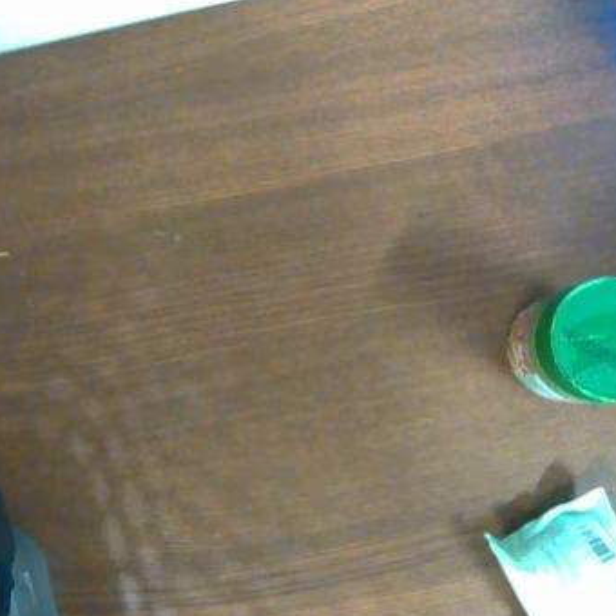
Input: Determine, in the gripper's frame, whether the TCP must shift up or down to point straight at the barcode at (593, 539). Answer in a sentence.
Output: Go down.
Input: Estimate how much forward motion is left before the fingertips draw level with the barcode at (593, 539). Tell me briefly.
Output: Around 0.179 meters forward.
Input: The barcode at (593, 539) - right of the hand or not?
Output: yes
